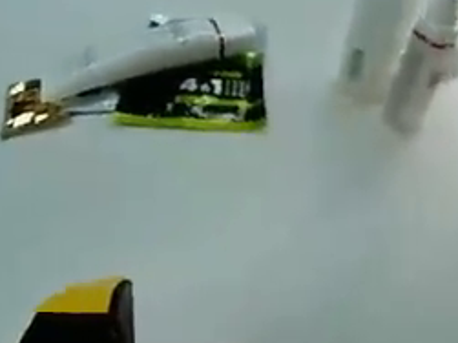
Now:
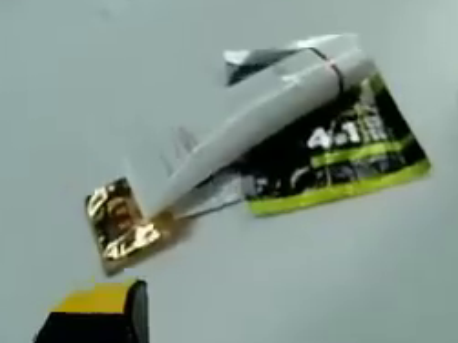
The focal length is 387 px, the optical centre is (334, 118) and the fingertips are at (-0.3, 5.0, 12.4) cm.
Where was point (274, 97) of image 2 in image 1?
[162, 45]
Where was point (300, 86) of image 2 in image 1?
[186, 43]
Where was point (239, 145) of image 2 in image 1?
[121, 72]
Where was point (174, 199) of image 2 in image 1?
[62, 97]
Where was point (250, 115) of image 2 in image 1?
[139, 53]
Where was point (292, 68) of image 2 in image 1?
[187, 29]
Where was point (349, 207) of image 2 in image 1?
[186, 136]
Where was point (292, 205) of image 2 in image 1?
[145, 123]
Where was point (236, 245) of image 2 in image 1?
[95, 140]
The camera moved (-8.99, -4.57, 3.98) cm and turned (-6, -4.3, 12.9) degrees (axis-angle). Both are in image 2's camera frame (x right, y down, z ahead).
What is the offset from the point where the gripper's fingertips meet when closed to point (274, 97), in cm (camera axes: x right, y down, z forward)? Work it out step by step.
Same point in image 1: (162, 45)
Lens distortion: too large to triangulate
Depth ~ 24.6 cm
Right of the camera = (x - centre x) * depth / focal length = (274 - 334) * 24.6 / 387 = -3.8 cm
Down from the camera = (y - centre y) * depth / focal length = (97 - 118) * 24.6 / 387 = -1.3 cm
From the fingertips = (right, down, depth) - fingertips = (-3.8, -1.3, 24.6) - (-0.3, 5.0, 12.4) = (-3.5, -6.3, 12.2) cm
Between the fingers? no
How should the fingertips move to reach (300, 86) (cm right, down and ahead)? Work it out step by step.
Same point in image 1: (186, 43)
Lens distortion: too large to triangulate
Depth ~ 25.2 cm
Right of the camera = (x - centre x) * depth / focal length = (300 - 334) * 25.2 / 387 = -2.2 cm
Down from the camera = (y - centre y) * depth / focal length = (86 - 118) * 25.2 / 387 = -2.1 cm
From the fingertips = (right, down, depth) - fingertips = (-2.2, -2.1, 25.2) - (-0.3, 5.0, 12.4) = (-1.9, -7.1, 12.8) cm
Between the fingers? no
